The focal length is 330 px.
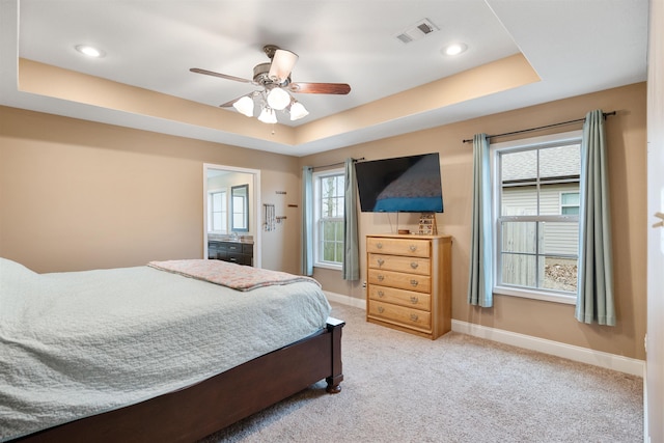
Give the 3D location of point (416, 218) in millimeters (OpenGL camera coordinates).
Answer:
(1048, 39, -4031)

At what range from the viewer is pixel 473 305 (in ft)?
11.4

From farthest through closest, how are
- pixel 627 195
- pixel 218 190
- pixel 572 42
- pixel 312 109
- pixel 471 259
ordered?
pixel 218 190 → pixel 312 109 → pixel 471 259 → pixel 627 195 → pixel 572 42

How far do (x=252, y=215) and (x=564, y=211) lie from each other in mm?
3887

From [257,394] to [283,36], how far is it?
2.45m

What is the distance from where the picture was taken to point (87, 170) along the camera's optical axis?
343 cm

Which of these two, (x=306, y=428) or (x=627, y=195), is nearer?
(x=306, y=428)

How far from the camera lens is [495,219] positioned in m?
3.39

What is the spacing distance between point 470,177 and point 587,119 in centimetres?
109

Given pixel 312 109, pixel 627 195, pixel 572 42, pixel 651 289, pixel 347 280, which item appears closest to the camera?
pixel 651 289

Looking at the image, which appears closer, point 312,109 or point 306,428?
point 306,428

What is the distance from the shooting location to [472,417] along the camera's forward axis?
2.04 metres

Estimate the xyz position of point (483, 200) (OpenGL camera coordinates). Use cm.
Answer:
(152, 21, -326)

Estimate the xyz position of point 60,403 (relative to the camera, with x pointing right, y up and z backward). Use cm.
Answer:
(-108, -72, -130)

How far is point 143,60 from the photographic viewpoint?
2770 millimetres

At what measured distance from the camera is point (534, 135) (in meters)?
3.08

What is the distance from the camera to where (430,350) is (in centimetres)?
307

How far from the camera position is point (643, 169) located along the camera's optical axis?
8.33 ft

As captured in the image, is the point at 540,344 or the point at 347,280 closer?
the point at 540,344

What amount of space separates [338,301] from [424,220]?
192 cm

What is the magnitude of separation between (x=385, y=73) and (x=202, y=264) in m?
2.47

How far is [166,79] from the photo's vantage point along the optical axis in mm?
3123

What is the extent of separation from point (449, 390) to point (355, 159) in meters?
3.11
